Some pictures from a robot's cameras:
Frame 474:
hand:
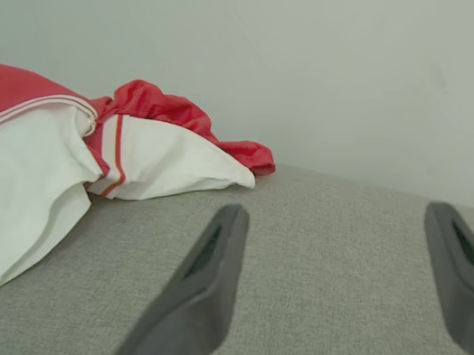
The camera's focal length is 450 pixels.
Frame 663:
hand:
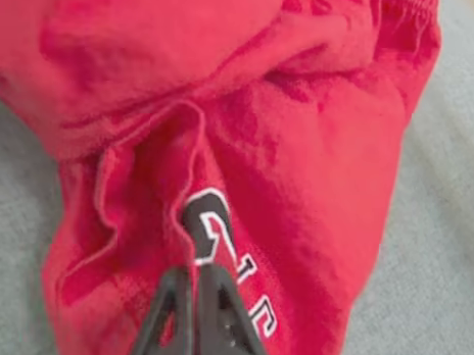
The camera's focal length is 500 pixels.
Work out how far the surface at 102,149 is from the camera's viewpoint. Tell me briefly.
I'd estimate 12.8 cm.

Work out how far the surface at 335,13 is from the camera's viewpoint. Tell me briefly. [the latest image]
Roughly 17.4 cm.

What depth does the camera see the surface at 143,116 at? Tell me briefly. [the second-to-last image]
Roughly 37.4 cm from the viewpoint.

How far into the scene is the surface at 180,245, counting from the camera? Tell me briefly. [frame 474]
29.4 cm.

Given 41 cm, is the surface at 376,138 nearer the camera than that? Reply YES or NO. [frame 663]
YES

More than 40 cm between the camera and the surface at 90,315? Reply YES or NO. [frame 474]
NO

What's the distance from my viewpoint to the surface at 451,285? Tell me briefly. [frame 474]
Its depth is about 7.7 cm.

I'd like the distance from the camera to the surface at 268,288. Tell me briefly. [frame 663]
It's about 13.6 cm away.

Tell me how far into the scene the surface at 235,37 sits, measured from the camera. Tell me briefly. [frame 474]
It's 62.8 cm away.

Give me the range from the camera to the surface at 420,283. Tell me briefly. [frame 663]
Roughly 21.7 cm from the viewpoint.

